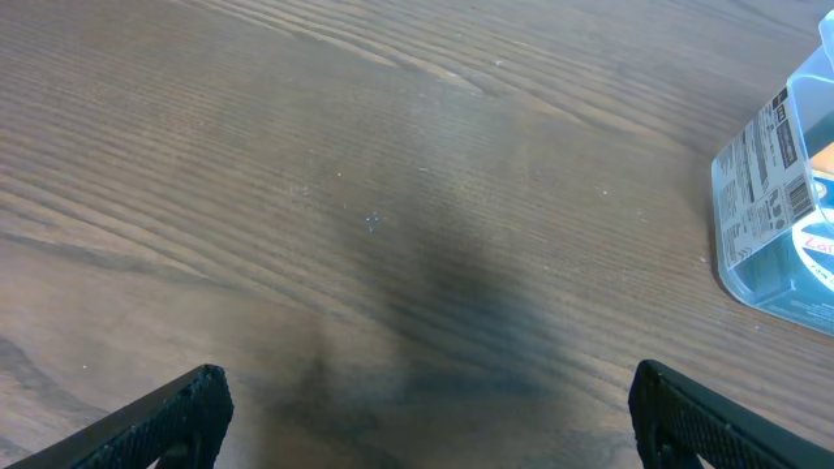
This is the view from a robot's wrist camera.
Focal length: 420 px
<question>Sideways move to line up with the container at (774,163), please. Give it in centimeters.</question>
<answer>right: 17.7 centimeters</answer>
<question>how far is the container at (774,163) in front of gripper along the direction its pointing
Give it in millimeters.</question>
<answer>about 132 millimeters</answer>
